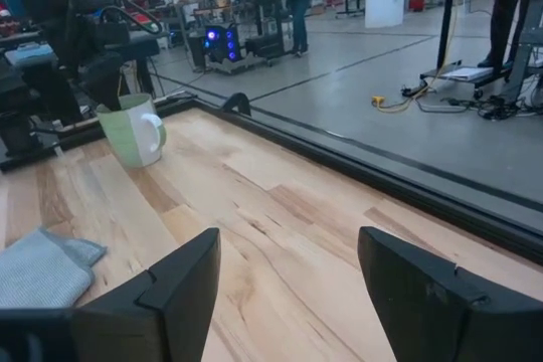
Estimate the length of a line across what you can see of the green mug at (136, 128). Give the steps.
Actual span ≈ 8.9 cm
Edge pixels: (109, 141), (160, 118)
Span in pixels = √((160 − 109)² + (141 − 118)²) = 56 px
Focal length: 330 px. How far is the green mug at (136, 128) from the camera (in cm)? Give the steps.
Distance from the camera = focal length × actual span ÷ span in pixels = 330 × 8.9 ÷ 56 = 52.4 cm
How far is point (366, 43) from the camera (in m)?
5.02
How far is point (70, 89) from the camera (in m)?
0.97
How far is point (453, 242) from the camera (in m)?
0.31
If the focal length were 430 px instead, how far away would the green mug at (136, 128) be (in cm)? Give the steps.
Distance from the camera = focal length × actual span ÷ span in pixels = 430 × 8.9 ÷ 56 = 68.3 cm
